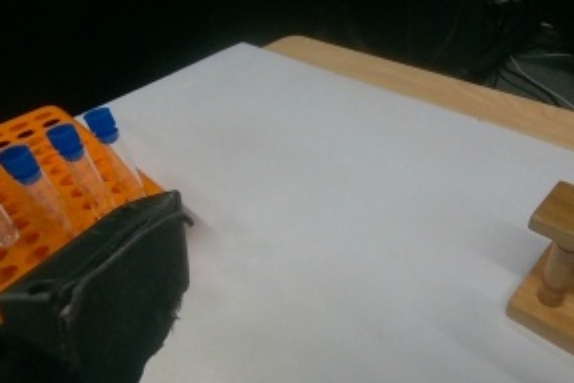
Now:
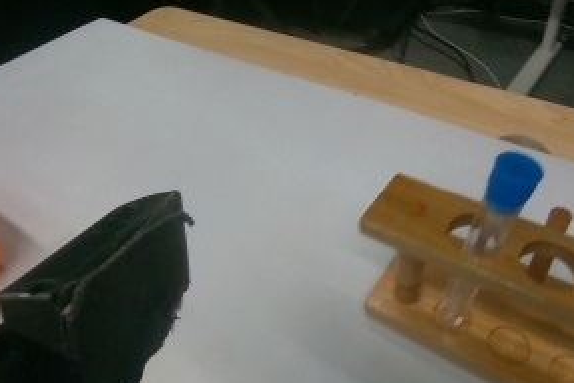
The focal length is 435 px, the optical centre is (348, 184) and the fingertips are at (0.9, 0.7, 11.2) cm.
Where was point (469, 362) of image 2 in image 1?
out of view
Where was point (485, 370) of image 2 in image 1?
out of view
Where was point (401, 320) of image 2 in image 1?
[545, 320]
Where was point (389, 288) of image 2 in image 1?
[532, 291]
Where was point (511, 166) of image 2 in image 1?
out of view
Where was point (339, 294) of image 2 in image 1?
[480, 293]
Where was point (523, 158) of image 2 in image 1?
out of view
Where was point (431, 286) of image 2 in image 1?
out of view
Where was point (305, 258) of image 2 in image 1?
[445, 259]
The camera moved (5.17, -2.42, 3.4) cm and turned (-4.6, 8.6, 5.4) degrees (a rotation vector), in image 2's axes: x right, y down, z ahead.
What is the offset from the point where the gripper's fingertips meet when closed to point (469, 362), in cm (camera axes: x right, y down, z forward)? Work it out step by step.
In image 1: out of view, so can't triangulate
Depth by eye ≈ 21.3 cm
Right of the camera = (x - centre x) × depth / focal length = (469 - 348) × 21.3 / 435 = 5.9 cm
Down from the camera = (y - centre y) × depth / focal length = (362 - 184) × 21.3 / 435 = 8.7 cm
Offset = (right, down, depth) - fingertips = (5.9, 8.7, 21.3) - (0.9, 0.7, 11.2) = (5.0, 8.0, 10.1) cm
Between the fingers? no
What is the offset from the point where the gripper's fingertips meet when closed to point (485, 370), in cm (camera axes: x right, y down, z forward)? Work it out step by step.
In image 1: out of view, so can't triangulate
Depth by eye ≈ 21.0 cm
Right of the camera = (x - centre x) × depth / focal length = (485 - 348) × 21.0 / 435 = 6.6 cm
Down from the camera = (y - centre y) × depth / focal length = (370 - 184) × 21.0 / 435 = 9.0 cm
Offset = (right, down, depth) - fingertips = (6.6, 9.0, 21.0) - (0.9, 0.7, 11.2) = (5.7, 8.3, 9.8) cm
Between the fingers? no
